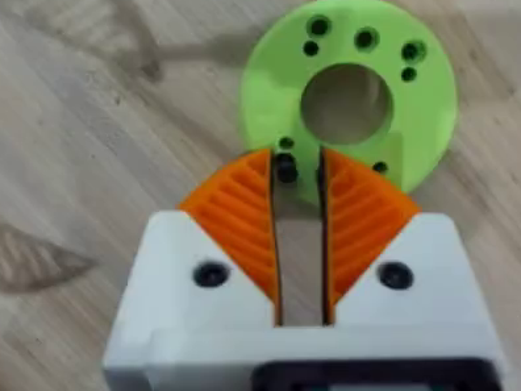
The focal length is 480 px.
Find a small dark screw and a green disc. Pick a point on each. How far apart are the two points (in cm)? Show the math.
Small dark screw: pixel (395, 273), depth ≈ 14.5 cm
Green disc: pixel (316, 40), depth ≈ 18.6 cm
Offset in the image plane ≈ 8.2 cm
Depth offset = 18.6 - 14.5 = 4.1 cm
Total distance = √(offset in the image plane² + depth offset²) = √(8.2² + 4.1²) = 9.2 cm
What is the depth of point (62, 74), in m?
0.218
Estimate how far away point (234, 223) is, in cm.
15.7
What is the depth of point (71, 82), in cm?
21.9
